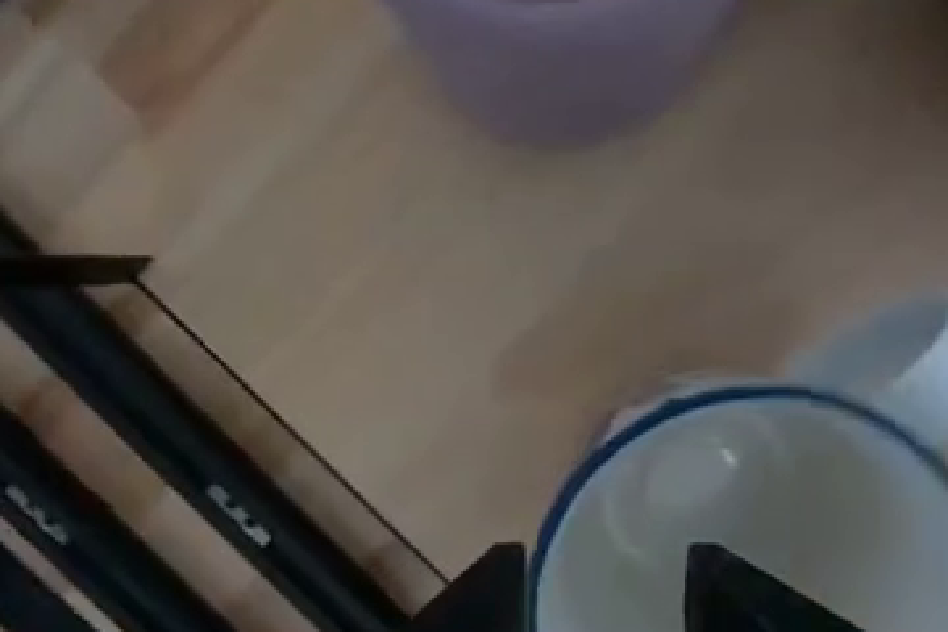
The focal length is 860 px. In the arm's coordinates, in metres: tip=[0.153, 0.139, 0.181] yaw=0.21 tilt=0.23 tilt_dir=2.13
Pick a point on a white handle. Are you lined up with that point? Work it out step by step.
White handle: pixel (925, 359)
Where the gripper would land: (618, 425)
Error right in the image ≈ 0.055 m
Error up in the image ≈ 0.028 m
Image right, in the arm's axes = (cos(yaw), sin(yaw)) = (cos(0.21), sin(0.21)) = (0.978, 0.208)
Image up, in the arm's axes = (-sin(yaw), cos(yaw)) = (-0.208, 0.978)
Move = error right × image right + error up × image up = 0.055 × (0.978, 0.208) + 0.028 × (-0.208, 0.978) = (0.048, 0.039) m
New position = tip + move = (0.153, 0.139) + (0.048, 0.039) = (0.201, 0.178) m
Distance to move = √(0.048² + 0.039²) = 0.062 m
Lined up (within 0.02 m)? 0.062 ≥ 0.02, so no
